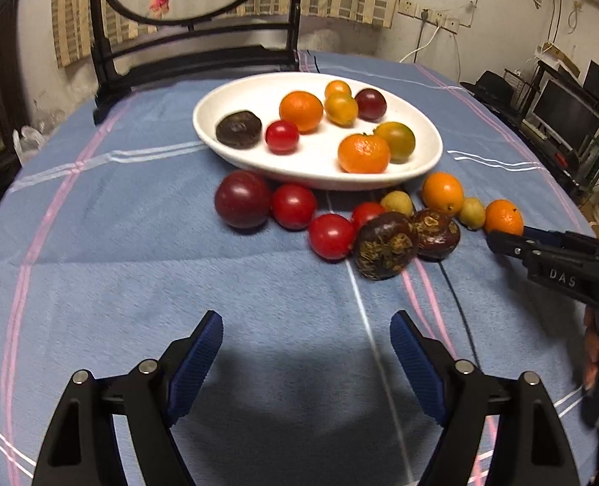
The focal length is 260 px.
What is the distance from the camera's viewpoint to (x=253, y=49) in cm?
34.2

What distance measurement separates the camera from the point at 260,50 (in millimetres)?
345

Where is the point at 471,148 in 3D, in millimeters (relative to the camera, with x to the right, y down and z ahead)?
(247, -139, 294)

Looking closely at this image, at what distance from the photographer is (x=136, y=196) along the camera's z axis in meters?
0.192

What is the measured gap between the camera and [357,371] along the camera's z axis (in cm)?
12.4

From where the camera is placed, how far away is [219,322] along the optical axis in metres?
0.110

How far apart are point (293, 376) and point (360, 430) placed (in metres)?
0.046

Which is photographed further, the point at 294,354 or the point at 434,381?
the point at 294,354

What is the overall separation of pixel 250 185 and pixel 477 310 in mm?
179

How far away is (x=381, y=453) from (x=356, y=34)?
50.08 inches

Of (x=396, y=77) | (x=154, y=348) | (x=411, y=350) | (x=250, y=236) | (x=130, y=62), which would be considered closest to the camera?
(x=411, y=350)

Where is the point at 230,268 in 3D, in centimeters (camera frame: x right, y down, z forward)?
(-4.4, 1.6, 15.8)

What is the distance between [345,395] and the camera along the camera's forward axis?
115mm

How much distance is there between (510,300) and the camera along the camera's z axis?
0.496ft

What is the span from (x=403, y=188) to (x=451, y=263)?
8.1 centimetres

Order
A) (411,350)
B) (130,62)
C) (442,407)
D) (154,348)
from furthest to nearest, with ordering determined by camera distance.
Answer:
(130,62)
(154,348)
(411,350)
(442,407)

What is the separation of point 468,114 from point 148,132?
54.1cm

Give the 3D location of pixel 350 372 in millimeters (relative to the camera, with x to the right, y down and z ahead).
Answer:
(27, 69, 123)

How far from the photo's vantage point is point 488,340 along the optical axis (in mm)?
133

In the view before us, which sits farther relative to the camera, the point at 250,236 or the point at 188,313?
the point at 250,236

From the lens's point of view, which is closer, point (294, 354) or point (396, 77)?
point (294, 354)

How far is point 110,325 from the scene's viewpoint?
12.5 cm

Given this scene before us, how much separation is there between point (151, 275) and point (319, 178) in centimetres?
12.8
